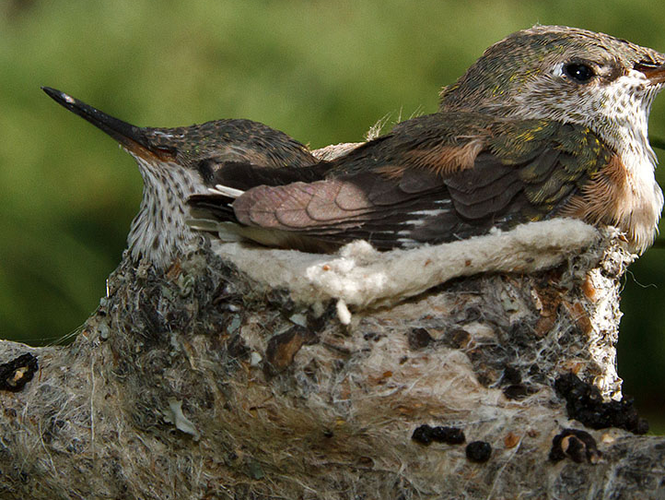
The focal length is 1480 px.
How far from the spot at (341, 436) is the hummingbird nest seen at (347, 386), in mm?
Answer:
5
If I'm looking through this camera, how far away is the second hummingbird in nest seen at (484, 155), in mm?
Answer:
143
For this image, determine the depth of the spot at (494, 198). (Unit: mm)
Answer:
141
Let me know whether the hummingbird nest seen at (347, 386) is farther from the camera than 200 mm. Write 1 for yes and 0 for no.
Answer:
0
